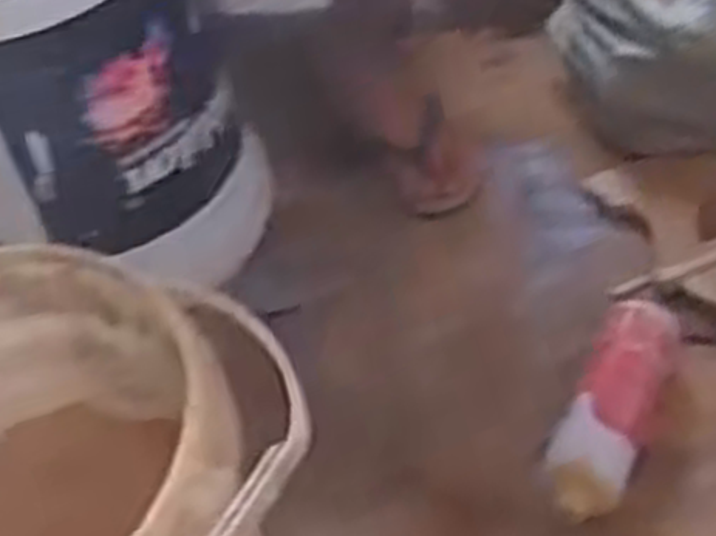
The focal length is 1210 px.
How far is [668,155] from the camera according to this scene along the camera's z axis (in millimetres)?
1189

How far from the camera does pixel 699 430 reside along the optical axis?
3.236 feet

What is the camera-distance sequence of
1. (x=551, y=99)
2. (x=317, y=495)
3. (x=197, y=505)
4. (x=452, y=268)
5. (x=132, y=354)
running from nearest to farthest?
(x=197, y=505)
(x=132, y=354)
(x=317, y=495)
(x=452, y=268)
(x=551, y=99)

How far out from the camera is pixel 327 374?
1163 millimetres

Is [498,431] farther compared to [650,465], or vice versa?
[498,431]

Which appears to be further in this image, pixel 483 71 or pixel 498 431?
pixel 483 71

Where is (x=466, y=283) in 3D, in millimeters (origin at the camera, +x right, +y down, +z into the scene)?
(104, 15, 1150)

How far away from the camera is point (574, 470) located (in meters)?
0.906

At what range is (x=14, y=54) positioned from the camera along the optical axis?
968 mm

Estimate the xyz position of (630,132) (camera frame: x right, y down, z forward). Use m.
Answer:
(0.276, -0.137, 1.194)

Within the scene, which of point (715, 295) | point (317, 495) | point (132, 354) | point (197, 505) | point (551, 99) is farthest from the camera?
point (551, 99)

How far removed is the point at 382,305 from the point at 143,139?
0.900ft

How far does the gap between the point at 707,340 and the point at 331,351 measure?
14.20 inches

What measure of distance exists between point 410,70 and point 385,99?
0.150 ft

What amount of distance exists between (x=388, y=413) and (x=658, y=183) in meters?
0.449

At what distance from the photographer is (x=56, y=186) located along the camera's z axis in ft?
3.486

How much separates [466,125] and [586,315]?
1.320ft

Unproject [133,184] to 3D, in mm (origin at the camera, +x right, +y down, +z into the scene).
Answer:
(-194, -74, 1082)

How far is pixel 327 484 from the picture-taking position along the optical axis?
915 millimetres

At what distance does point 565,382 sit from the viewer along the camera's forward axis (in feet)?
3.571

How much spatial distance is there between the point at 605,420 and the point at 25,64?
53.5cm

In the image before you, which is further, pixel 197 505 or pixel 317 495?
pixel 317 495

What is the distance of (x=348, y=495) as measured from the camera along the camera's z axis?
913 mm
